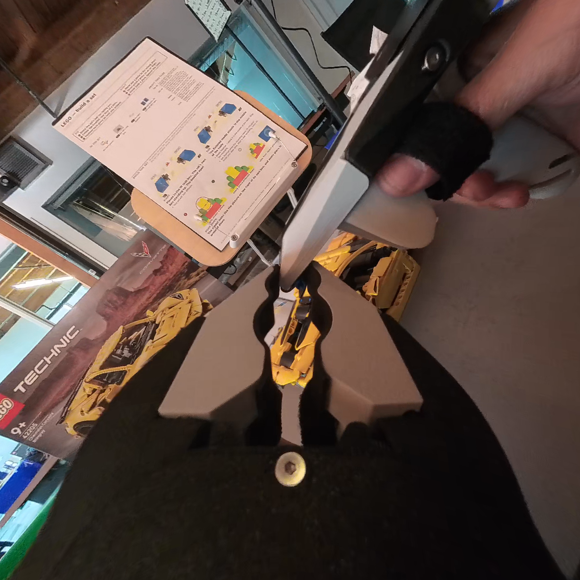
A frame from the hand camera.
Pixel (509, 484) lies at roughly 5 centimeters from the camera.
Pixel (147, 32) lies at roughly 321 centimeters from the camera.
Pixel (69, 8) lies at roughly 292 centimeters from the camera.
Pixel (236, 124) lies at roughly 53 centimeters from the camera.
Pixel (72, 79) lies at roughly 304 centimeters from the camera.
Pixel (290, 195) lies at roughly 58 centimeters from the camera.
